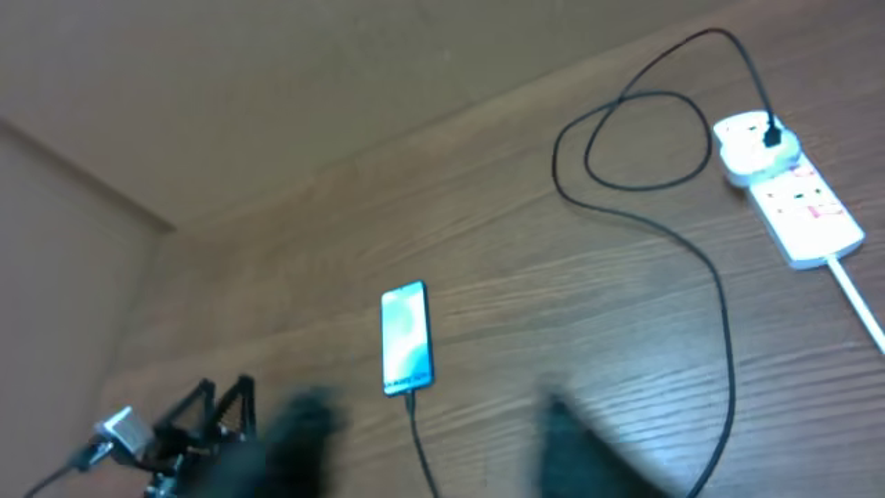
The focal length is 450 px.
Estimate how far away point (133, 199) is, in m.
1.05
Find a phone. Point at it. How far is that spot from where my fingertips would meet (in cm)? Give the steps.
Where the fingertips would meet: at (437, 411), depth ≈ 9.5 cm
Phone: at (407, 354), depth ≈ 62.0 cm
Ahead = object depth − fingertip depth = 62.0 − 9.5 = 52.5 cm
Right of the fingertips ≈ -4.3 cm
Down from the fingertips ≈ 11.4 cm
Straight-line distance = √(ahead² + right² + down²) = √(52.5² + (-4.3)² + 11.4²) = 53.9 cm
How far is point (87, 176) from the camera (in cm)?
101.3
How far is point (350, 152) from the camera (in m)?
0.94
